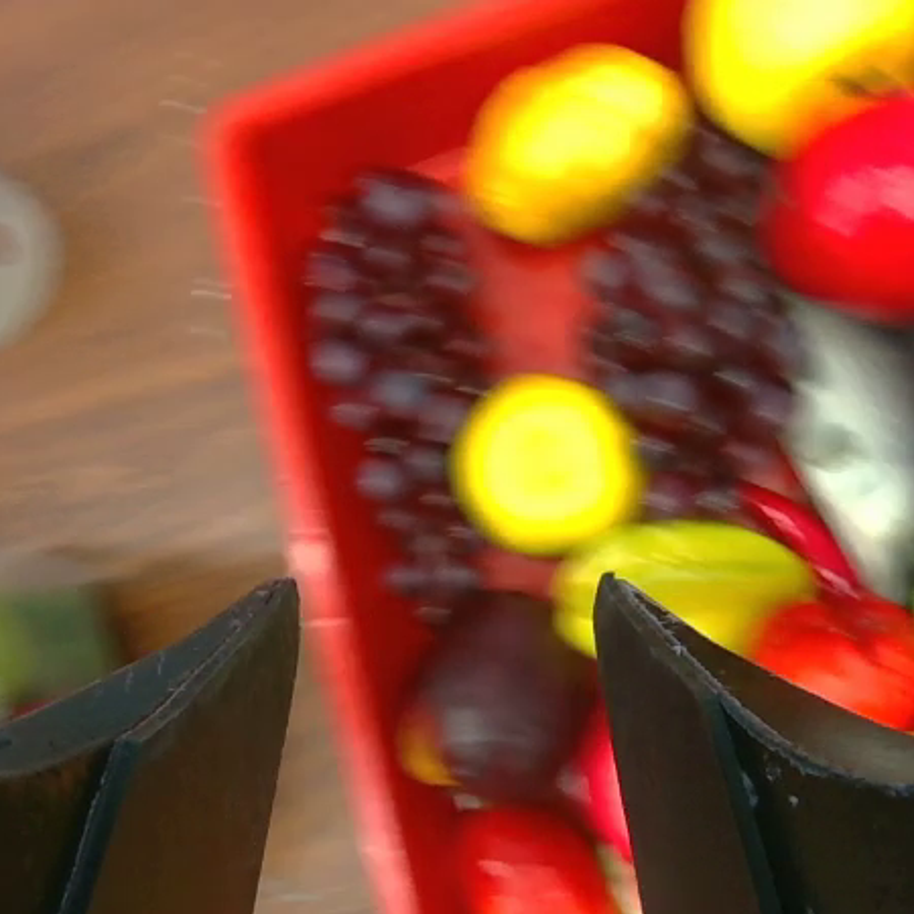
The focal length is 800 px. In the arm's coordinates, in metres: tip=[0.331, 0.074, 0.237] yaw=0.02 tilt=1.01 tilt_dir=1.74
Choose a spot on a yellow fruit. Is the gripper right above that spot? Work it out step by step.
Yellow fruit: at (780, 70)
Where the gripper would land: (554, 592)
Error right in the image ≈ 0.088 m
Error up in the image ≈ 0.181 m
Image right, in the arm's axes = (cos(yaw), sin(yaw)) = (cos(0.02), sin(0.02)) = (1.000, 0.020)
Image up, in the arm's axes = (-sin(yaw), cos(yaw)) = (-0.020, 1.000)
Move = error right × image right + error up × image up = 0.088 × (1.000, 0.020) + 0.181 × (-0.020, 1.000) = (0.084, 0.183) m
New position = tip + move = (0.331, 0.074) + (0.084, 0.183) = (0.415, 0.257) m
Length of the move = √(0.084² + 0.183²) = 0.201 m
Lined up (within 0.02 m)? 0.201 ≥ 0.02, so no
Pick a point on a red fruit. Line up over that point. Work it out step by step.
Red fruit: at (892, 214)
Where the gripper would land: (554, 592)
Error right in the image ≈ 0.118 m
Error up in the image ≈ 0.122 m
Image right, in the arm's axes = (cos(yaw), sin(yaw)) = (cos(0.02), sin(0.02)) = (1.000, 0.020)
Image up, in the arm's axes = (-sin(yaw), cos(yaw)) = (-0.020, 1.000)
Move = error right × image right + error up × image up = 0.118 × (1.000, 0.020) + 0.122 × (-0.020, 1.000) = (0.116, 0.124) m
New position = tip + move = (0.331, 0.074) + (0.116, 0.124) = (0.447, 0.198) m
Length of the move = √(0.116² + 0.124²) = 0.170 m
Lined up before the move (within 0.02 m)? 0.170 ≥ 0.02, so no
